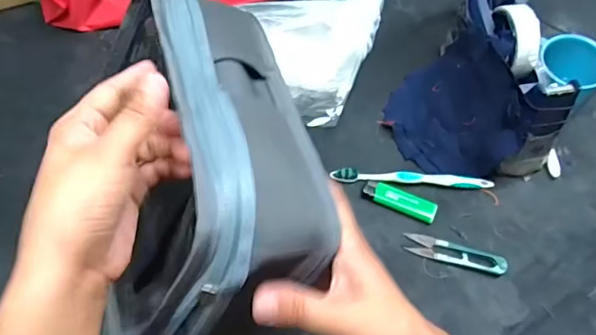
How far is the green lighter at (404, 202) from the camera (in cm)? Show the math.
Edges: (364, 185), (435, 215)
Physical size across the line of sight ≈ 8.5 cm
Size in pixels = √((435 - 364)² + (215 - 185)²) = 77 px
Focal length ≈ 470 px
Depth = focal length · physical size / size in pixels = 470 · 8.5 / 77 = 51.9 cm
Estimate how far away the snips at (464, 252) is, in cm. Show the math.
Edges: (406, 237), (507, 263)
Physical size across the line of sight ≈ 10.8 cm
Size in pixels = √((507 - 406)² + (263 - 237)²) = 104 px
Depth = focal length · physical size / size in pixels = 470 · 10.8 / 104 = 48.8 cm
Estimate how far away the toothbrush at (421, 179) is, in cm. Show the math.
Edges: (328, 175), (493, 182)
Physical size across the line of sight ≈ 18.5 cm
Size in pixels = √((493 - 328)² + (182 - 175)²) = 165 px
Depth = focal length · physical size / size in pixels = 470 · 18.5 / 165 = 52.7 cm
